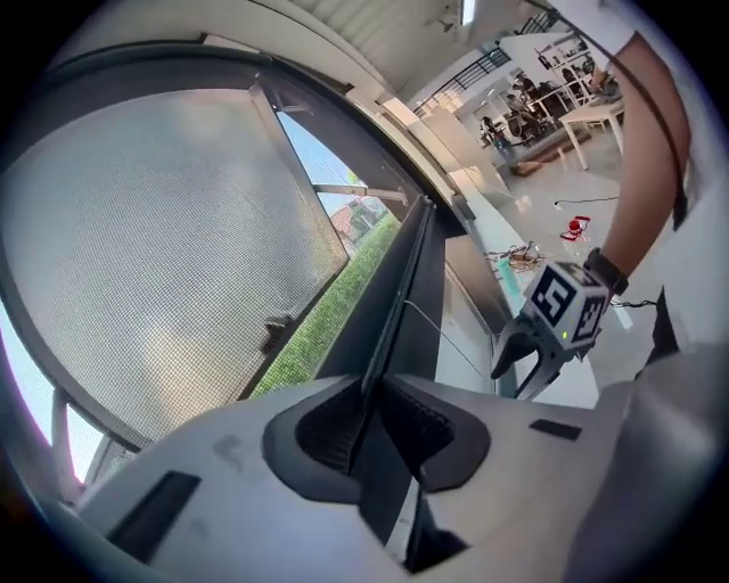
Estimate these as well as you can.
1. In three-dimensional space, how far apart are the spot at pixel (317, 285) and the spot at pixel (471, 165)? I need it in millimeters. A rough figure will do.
2979 mm
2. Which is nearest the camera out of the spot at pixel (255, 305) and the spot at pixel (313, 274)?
The spot at pixel (255, 305)
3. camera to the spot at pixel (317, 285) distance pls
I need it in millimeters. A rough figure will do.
557 mm
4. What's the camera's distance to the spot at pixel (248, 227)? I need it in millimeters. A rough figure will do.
386 mm
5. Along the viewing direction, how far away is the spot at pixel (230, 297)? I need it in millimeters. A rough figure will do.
337 mm
